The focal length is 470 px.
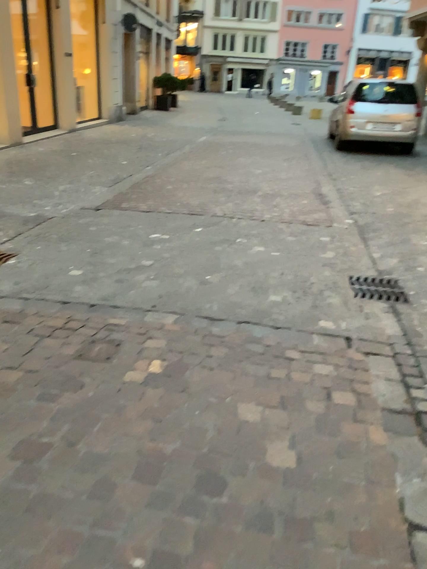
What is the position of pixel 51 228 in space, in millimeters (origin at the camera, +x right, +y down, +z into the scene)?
(-1541, -471, 4480)

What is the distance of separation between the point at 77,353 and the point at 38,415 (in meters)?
0.49

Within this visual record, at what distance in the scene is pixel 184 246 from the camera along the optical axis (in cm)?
403

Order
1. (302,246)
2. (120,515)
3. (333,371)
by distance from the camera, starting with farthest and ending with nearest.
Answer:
(302,246) → (333,371) → (120,515)

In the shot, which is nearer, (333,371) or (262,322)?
(333,371)

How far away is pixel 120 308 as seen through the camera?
113 inches

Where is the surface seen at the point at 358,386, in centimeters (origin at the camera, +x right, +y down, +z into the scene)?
(70, 52, 225)

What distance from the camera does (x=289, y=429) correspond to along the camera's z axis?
1929 mm

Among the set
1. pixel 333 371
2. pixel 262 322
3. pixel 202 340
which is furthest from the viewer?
pixel 262 322

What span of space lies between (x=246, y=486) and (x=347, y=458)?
430 mm

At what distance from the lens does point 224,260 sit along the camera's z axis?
376cm

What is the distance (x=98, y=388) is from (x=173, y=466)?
0.58 meters

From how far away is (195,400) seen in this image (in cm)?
207

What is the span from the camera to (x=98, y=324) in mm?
2668

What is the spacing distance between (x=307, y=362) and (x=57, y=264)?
2.10 meters

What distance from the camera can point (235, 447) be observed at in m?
1.81

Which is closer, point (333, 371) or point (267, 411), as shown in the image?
point (267, 411)

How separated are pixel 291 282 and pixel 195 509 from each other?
210 cm

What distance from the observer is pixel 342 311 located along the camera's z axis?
119 inches

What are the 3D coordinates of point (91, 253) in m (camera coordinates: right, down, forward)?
(-0.99, -0.20, 3.83)

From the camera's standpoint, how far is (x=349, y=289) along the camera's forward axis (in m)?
3.38

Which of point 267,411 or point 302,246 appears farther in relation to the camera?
point 302,246

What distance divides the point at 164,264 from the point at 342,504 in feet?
7.72
